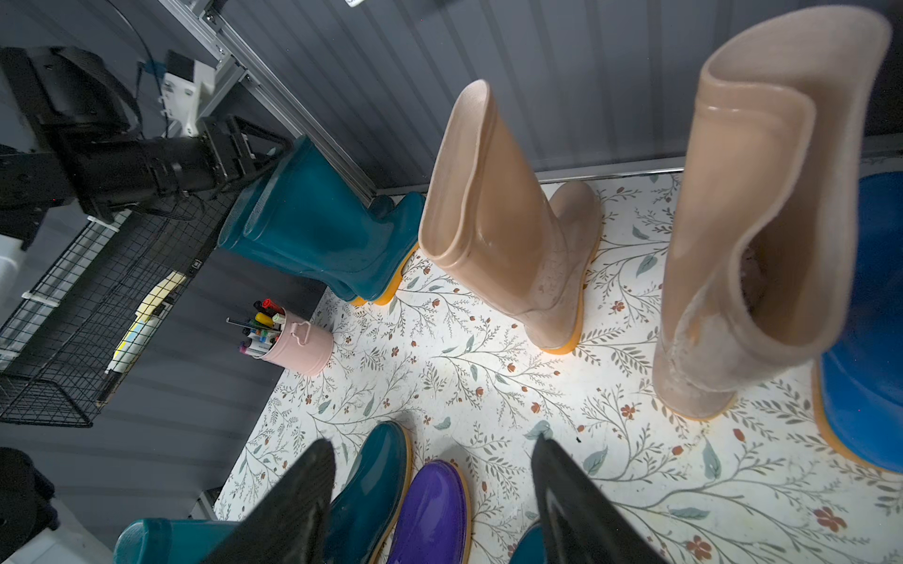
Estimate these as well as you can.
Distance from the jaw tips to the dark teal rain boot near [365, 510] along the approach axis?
0.164 m

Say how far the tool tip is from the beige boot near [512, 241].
0.190 m

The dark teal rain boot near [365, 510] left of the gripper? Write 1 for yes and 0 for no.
1

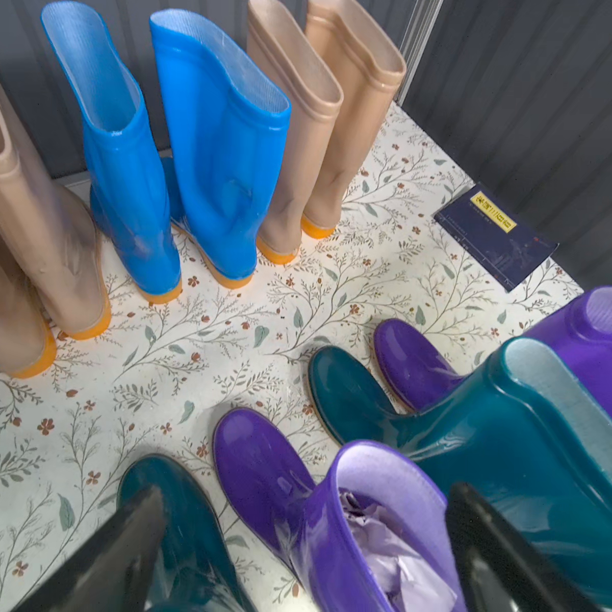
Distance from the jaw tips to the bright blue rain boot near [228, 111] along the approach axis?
0.276 m

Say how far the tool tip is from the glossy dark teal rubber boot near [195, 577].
0.252 m

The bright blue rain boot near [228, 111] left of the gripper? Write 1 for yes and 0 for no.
1

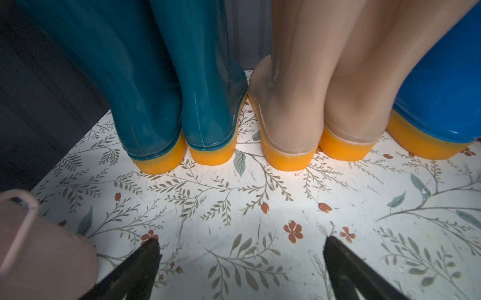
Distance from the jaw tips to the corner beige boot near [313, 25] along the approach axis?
0.049 m

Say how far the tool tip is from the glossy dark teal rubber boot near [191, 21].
0.127 m

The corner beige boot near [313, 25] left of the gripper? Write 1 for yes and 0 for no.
0

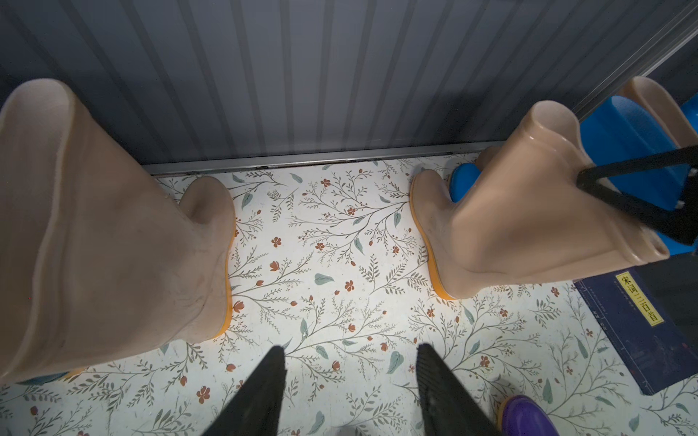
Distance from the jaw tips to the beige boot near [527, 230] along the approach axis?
0.178 m

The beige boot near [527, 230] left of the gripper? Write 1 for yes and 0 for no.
0

